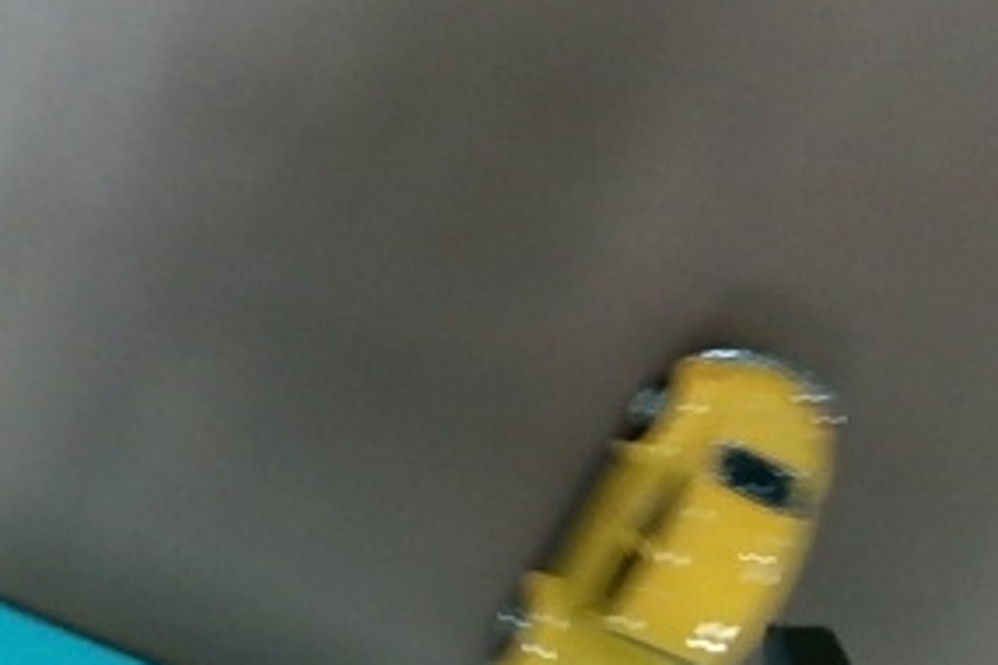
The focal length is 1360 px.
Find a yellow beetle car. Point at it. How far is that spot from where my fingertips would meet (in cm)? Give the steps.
Where the fingertips would meet: pixel (367, 650), depth ≈ 16.4 cm
Yellow beetle car: pixel (677, 561), depth ≈ 27.9 cm
Forward = object depth - fingertip depth = 27.9 - 16.4 = 11.5 cm
Right of the fingertips ≈ 5.7 cm
Down from the fingertips ≈ 2.5 cm
Straight-line distance = √(forward² + right² + down²) = √(11.5² + 5.7² + 2.5²) = 13.1 cm
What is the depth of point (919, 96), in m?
0.293
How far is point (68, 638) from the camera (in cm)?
29.4
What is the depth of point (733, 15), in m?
0.282
